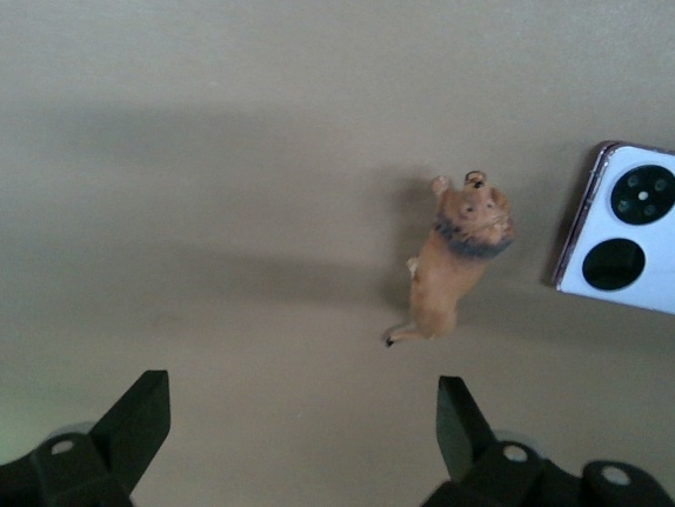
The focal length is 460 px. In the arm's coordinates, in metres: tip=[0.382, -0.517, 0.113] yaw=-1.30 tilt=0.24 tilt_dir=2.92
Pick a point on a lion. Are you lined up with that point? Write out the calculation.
Lion: pixel (459, 258)
Spot straight below the gripper: (337, 274)
Gap right in the picture ~ 0.060 m
Gap up in the picture ~ 0.037 m
Picture right, in the arm's axes = (cos(yaw), sin(yaw)) = (cos(-1.30), sin(-1.30)) = (0.267, -0.964)
Picture up, in the arm's axes = (-sin(yaw), cos(yaw)) = (0.964, 0.267)
Move = gap right * picture right + gap up * picture up = 0.060 * (0.267, -0.964) + 0.037 * (0.964, 0.267) = (0.052, -0.048) m
New position = tip + move = (0.382, -0.517) + (0.052, -0.048) = (0.434, -0.565) m
Distance to move = sqrt(0.052**2 + (-0.048)**2) = 0.071 m
Lined up (within 0.02 m)? 0.071 >= 0.02, so no
